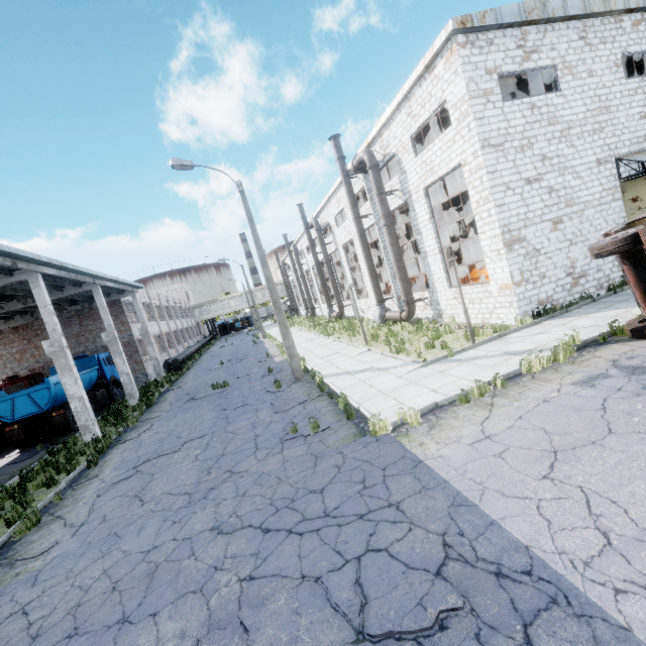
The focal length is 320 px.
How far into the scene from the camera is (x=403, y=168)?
16969 mm

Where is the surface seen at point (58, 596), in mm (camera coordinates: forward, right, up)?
(5289, -4339, -4471)

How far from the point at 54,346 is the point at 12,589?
1101 centimetres

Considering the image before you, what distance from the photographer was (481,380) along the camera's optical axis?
28.1 ft

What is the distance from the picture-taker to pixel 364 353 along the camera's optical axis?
15.8m

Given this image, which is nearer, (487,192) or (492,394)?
(492,394)

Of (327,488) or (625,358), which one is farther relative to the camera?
(625,358)

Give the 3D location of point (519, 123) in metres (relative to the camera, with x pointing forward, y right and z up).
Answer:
(12.48, 7.59, 7.71)

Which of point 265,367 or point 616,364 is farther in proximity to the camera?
point 265,367

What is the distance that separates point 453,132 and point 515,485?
13296mm

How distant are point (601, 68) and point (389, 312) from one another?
573 inches

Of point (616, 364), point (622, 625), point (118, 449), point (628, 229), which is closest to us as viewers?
point (622, 625)

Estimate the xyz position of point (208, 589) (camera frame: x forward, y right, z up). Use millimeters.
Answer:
(4520, -1603, -3736)

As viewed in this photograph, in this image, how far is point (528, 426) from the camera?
6.09 metres

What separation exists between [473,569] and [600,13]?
20.3 metres

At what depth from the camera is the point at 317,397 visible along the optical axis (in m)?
11.4

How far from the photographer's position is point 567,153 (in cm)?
1308

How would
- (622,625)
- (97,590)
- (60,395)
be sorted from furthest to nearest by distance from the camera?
1. (60,395)
2. (97,590)
3. (622,625)

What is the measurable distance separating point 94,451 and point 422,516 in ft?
44.0

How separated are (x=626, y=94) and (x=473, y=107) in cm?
770

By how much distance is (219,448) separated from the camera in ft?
30.8

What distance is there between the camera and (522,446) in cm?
557

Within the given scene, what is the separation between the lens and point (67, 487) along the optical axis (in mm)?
9938
